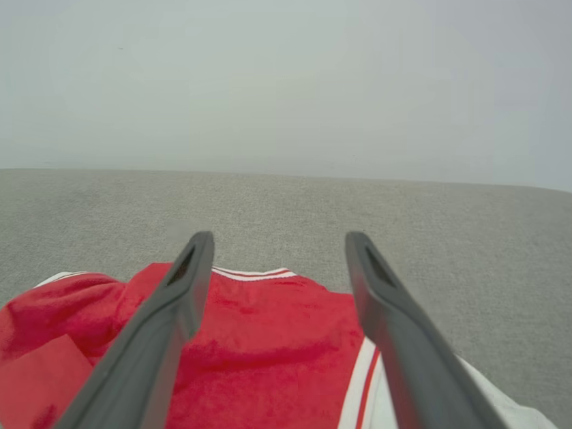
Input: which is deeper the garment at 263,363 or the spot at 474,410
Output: The garment at 263,363
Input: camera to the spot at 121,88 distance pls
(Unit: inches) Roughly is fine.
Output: 24 inches
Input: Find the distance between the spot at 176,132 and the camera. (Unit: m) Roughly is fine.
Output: 0.64 metres
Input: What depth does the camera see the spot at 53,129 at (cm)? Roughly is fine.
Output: 68 centimetres
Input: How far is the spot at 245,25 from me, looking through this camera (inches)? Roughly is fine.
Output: 21 inches
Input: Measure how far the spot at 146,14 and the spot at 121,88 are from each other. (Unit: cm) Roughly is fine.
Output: 14 centimetres
